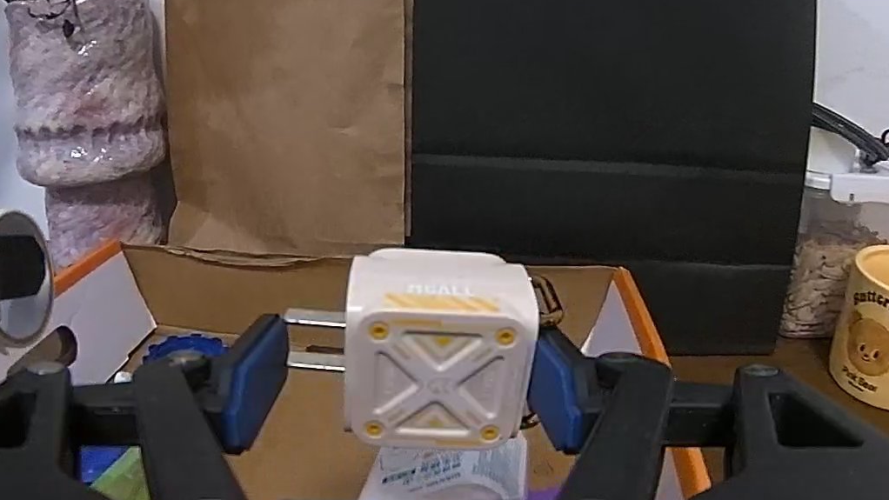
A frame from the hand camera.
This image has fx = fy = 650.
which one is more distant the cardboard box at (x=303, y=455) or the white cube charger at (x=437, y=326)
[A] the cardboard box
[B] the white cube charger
[A]
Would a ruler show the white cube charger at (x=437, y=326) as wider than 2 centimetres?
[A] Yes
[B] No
[A]
